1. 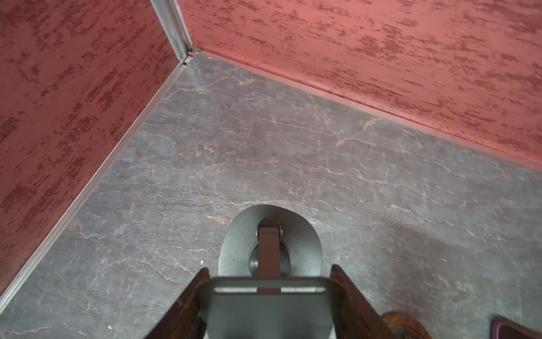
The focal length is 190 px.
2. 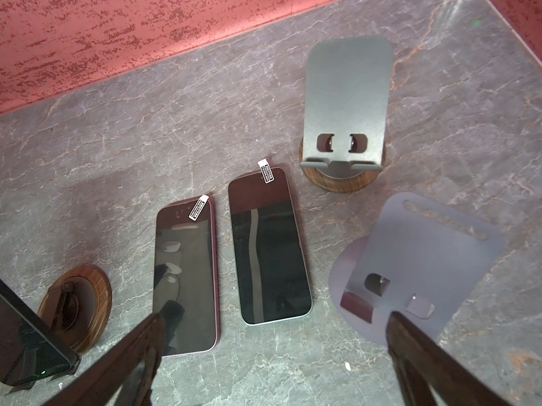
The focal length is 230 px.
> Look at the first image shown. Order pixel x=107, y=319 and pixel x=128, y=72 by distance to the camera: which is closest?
pixel x=107, y=319
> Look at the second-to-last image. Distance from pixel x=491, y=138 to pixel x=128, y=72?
around 73.6 cm
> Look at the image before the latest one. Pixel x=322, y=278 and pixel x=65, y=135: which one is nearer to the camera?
pixel x=322, y=278
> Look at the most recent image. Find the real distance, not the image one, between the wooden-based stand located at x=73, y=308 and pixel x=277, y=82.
around 35.7 cm
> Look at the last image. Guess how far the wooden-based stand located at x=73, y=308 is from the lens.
around 25.5 cm
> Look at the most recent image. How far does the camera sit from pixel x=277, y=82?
around 31.7 cm
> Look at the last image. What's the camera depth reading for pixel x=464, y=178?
around 22.8 cm
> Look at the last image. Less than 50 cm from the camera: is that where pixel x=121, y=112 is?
yes
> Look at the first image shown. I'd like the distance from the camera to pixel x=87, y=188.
around 39.3 cm
